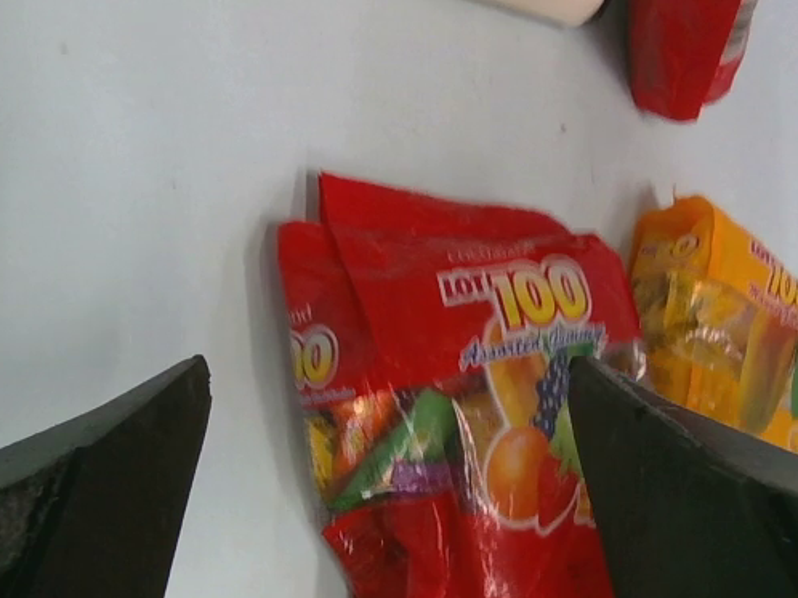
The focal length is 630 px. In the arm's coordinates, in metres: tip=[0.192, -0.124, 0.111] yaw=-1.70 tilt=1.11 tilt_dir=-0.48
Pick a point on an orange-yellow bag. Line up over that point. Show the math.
Orange-yellow bag: at (733, 326)
Where the gripper would land: (228, 372)
Offset right in the picture: about 0.257 m
Offset up in the picture: about 0.023 m
Picture right, in the arm's axes = (cos(yaw), sin(yaw)) = (cos(-1.70), sin(-1.70)) = (-0.129, -0.992)
Picture up, in the arm's axes = (-sin(yaw), cos(yaw)) = (0.992, -0.129)
Move = offset right * picture right + offset up * picture up = 0.257 * (-0.129, -0.992) + 0.023 * (0.992, -0.129) = (-0.010, -0.258) m
Target = tip + move = (0.192, -0.124) + (-0.010, -0.258) = (0.182, -0.382) m
Length of the move = sqrt((-0.010)^2 + (-0.258)^2) = 0.258 m
Lined up to begin with (within 0.02 m)? 0.258 >= 0.02, so no
